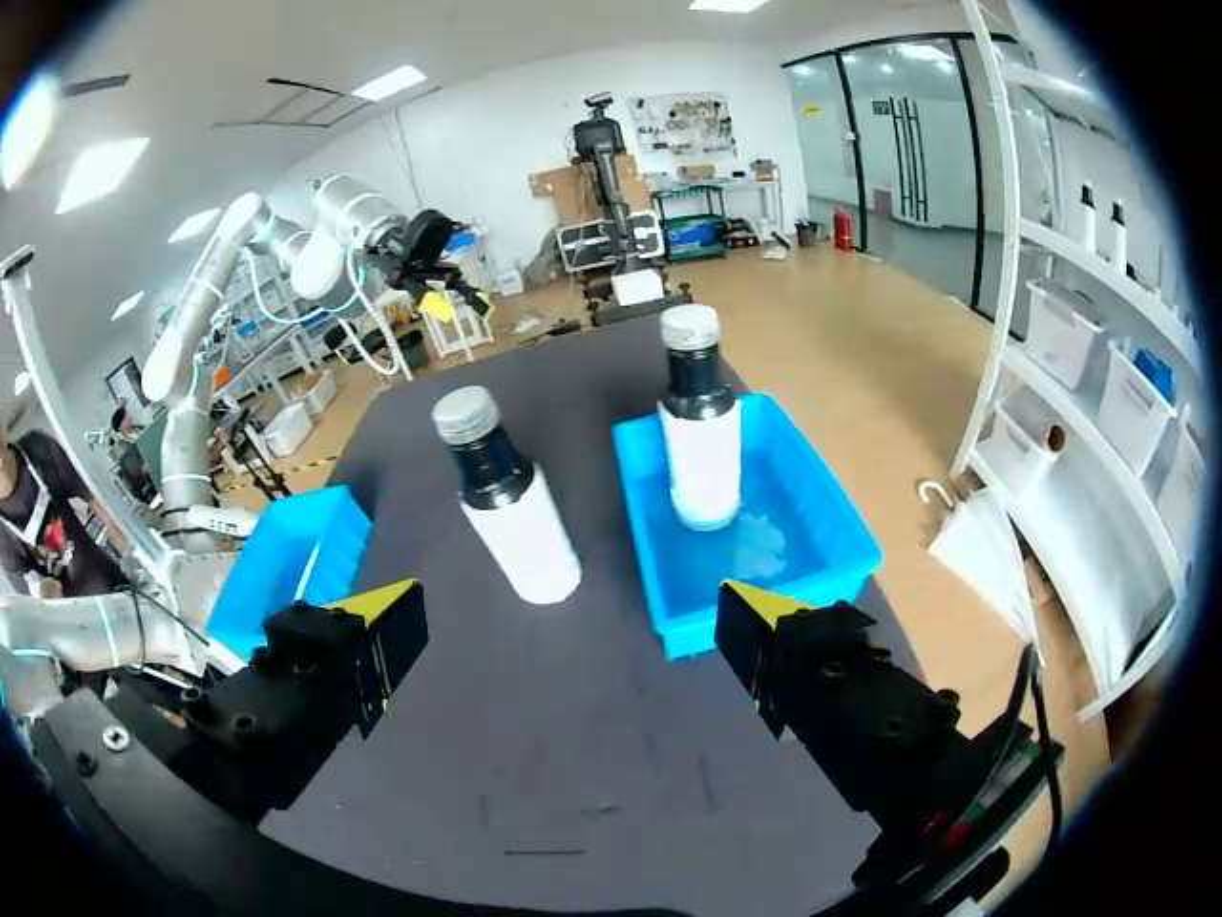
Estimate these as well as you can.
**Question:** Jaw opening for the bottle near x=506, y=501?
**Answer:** 6.0 cm or so.

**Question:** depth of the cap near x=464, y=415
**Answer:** About 23.7 cm from the camera.

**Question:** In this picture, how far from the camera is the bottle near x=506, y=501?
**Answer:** The depth is 26.7 cm.

